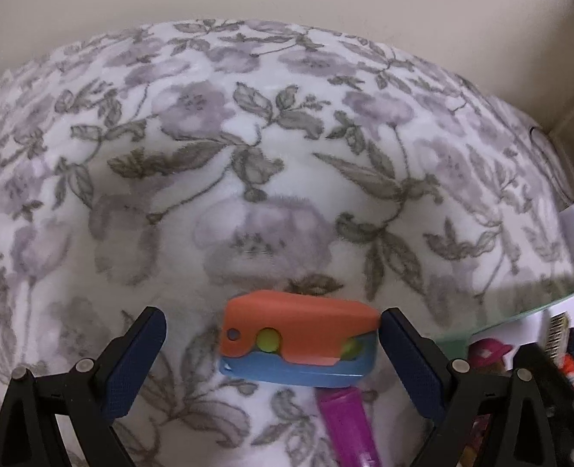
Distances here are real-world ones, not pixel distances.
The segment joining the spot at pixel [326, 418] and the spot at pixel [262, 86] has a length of 22.8 centimeters.
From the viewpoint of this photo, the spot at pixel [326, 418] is 10.2 centimeters away.
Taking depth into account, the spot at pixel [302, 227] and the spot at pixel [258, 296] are 5.0 centimeters apart.
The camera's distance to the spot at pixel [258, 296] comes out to 10.9 centimeters.
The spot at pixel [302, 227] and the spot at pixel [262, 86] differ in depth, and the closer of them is the spot at pixel [302, 227].
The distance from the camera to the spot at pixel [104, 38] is 23.1 centimeters.
